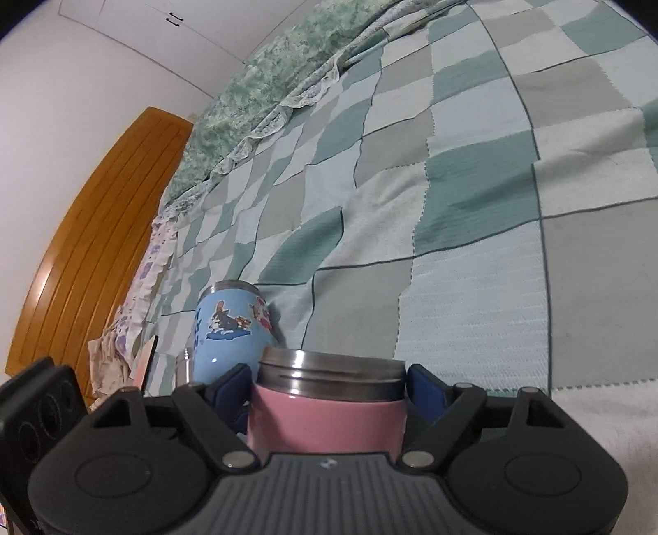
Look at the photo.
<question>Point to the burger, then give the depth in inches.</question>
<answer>The camera can't see the burger from here.</answer>
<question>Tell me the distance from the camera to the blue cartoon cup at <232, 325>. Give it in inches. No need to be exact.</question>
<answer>10 inches.</answer>
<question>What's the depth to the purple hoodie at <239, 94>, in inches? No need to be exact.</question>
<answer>I can't answer that: there isn't a purple hoodie in the photo.</answer>
